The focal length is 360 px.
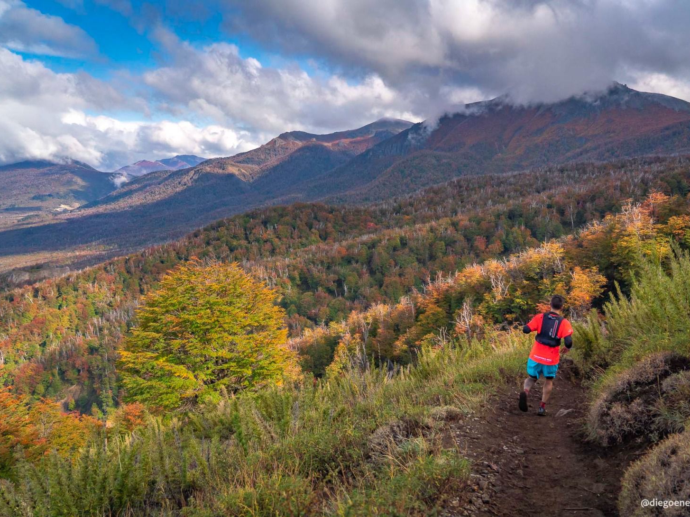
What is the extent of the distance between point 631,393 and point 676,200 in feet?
195

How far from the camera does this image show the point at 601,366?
19.9 feet

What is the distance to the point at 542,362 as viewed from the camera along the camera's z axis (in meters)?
5.63

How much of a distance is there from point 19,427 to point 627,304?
19224mm

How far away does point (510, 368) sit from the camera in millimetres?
6635

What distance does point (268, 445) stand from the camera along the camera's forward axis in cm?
424

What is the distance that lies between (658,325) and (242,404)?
6519 mm

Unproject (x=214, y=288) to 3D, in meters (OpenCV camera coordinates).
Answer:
(-6.21, 1.44, 17.38)

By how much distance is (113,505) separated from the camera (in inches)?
143

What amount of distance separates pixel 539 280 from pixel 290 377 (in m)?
37.8

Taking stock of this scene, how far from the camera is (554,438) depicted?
4.39 m

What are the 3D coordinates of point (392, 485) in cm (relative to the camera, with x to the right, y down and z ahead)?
(39, 184, 293)

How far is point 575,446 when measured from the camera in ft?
13.6

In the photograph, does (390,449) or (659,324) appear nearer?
(390,449)

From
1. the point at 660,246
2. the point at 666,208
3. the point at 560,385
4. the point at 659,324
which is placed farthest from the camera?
the point at 666,208

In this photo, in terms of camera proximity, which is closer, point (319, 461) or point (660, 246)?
point (319, 461)

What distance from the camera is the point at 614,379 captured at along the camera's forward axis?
4.50m

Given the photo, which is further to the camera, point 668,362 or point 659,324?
point 659,324

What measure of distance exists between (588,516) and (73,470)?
484 centimetres

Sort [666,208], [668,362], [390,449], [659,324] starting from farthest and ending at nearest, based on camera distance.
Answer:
[666,208] → [659,324] → [668,362] → [390,449]

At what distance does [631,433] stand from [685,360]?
1.26m

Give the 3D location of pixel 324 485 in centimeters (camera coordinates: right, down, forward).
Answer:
(-19, 208, 331)

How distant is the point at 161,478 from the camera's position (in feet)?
12.0
